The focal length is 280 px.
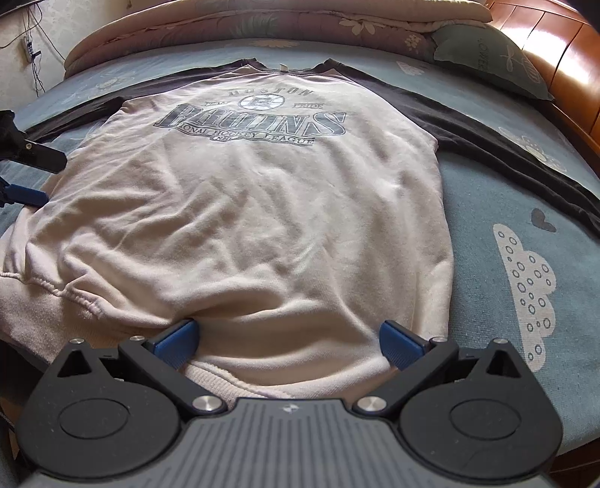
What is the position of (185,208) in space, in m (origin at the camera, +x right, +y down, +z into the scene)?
(-0.077, -0.036, 0.196)

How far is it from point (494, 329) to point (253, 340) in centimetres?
15.5

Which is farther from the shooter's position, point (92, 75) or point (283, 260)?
point (92, 75)

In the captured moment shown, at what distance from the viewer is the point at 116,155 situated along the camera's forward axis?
25.7cm

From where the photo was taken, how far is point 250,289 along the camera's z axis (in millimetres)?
156

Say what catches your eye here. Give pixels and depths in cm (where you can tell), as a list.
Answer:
- folded quilt (261, 23): 69.6 cm
- wall (14, 70)
- sweatshirt (261, 210): 19.8 cm
- ribbed hem (231, 378): 12.7 cm
- blue-green pillow (488, 57): 50.5 cm

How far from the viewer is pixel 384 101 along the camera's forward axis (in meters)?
0.33

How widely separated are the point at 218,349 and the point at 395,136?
0.26m

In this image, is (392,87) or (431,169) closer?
(431,169)

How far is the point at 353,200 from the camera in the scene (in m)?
0.20

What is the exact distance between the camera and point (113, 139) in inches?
11.04

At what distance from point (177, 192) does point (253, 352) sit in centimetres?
14.3

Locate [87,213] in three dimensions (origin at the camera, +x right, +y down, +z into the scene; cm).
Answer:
(-17.5, -3.8, 19.4)

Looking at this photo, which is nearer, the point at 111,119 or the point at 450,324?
the point at 450,324

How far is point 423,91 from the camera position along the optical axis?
1.355 ft

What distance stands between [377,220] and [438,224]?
4.7 centimetres

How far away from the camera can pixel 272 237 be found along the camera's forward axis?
18.2 centimetres

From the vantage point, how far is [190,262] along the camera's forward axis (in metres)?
0.17
